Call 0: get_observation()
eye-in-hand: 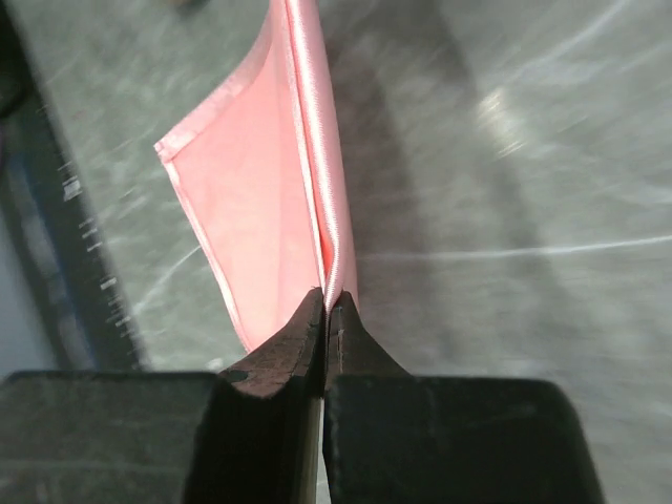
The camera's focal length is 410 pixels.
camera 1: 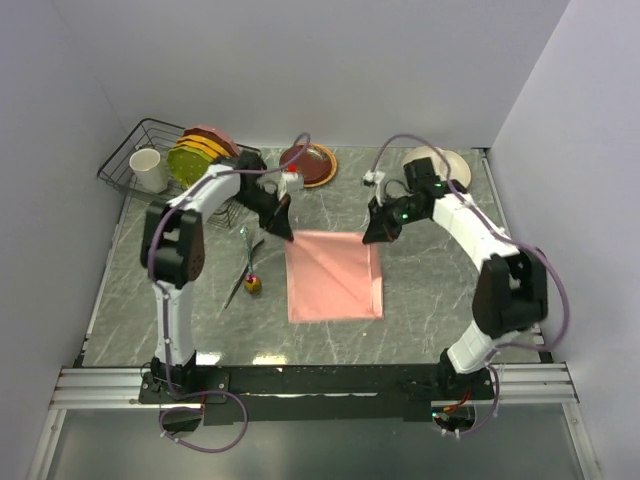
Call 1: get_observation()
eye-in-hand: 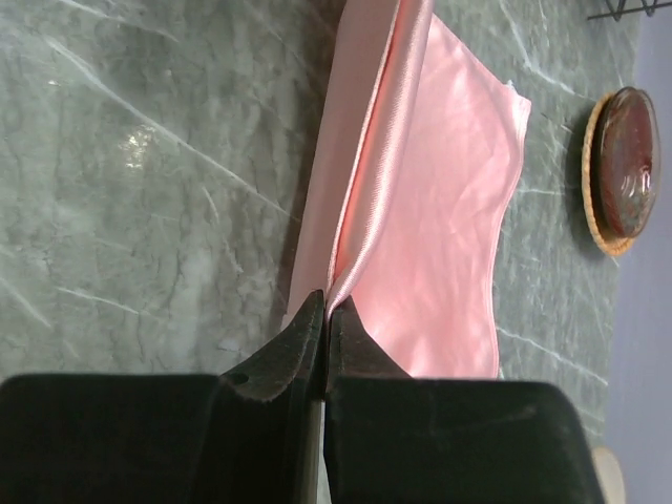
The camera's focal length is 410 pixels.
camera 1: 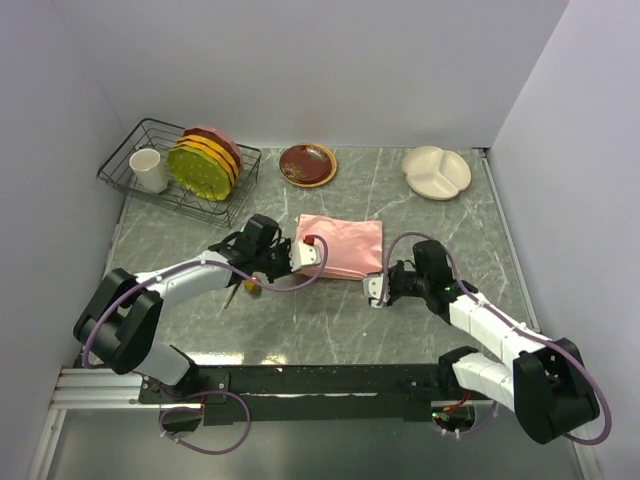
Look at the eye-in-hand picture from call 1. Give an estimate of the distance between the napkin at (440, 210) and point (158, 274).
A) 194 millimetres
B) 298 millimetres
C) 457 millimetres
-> A
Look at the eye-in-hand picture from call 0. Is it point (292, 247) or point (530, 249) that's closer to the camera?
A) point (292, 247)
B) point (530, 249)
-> B
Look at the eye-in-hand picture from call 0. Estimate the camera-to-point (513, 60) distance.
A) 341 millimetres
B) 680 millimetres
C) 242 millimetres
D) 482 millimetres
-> C
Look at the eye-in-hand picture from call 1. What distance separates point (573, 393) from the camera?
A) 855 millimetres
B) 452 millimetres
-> B
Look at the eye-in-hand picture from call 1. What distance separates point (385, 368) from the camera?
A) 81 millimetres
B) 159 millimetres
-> A
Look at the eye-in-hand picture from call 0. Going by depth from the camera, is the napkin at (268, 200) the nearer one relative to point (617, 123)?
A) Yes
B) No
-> B
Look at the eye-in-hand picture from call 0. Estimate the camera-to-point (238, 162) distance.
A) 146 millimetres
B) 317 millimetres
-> B
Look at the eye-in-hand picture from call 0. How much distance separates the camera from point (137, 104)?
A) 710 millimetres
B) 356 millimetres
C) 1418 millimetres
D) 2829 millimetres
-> B
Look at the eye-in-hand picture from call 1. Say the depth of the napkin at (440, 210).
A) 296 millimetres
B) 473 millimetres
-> A
